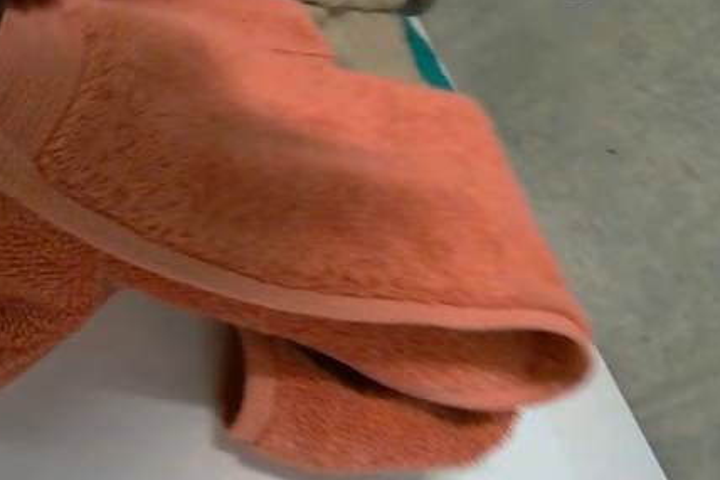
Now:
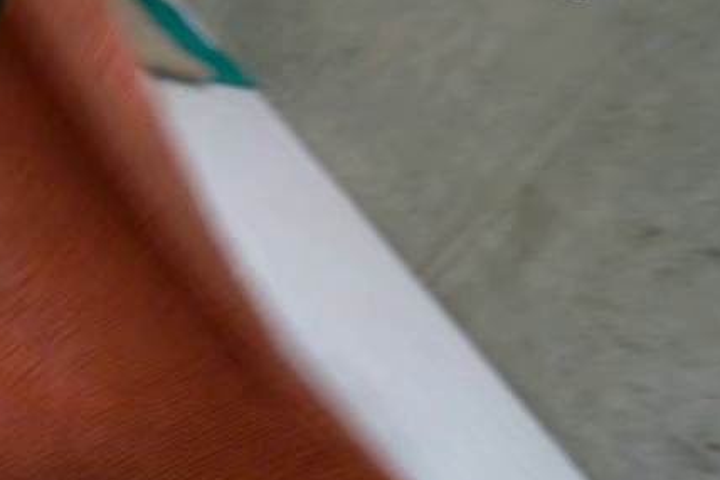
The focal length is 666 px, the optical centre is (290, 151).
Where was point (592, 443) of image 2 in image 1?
out of view
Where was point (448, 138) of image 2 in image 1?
[708, 281]
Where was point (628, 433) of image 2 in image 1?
out of view
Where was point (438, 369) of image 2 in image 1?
out of view
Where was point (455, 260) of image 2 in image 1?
[683, 409]
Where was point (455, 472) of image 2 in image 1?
out of view
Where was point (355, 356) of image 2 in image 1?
out of view
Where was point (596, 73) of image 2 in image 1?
out of view
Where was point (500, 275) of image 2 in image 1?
out of view
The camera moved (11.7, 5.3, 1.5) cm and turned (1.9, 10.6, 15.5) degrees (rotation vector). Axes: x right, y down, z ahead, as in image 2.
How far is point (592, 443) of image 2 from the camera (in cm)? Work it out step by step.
Match in image 1: out of view, so can't triangulate
Depth by eye: about 44.9 cm
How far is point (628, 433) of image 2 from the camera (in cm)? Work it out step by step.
Match in image 1: out of view, so can't triangulate
Depth by eye: about 43.7 cm
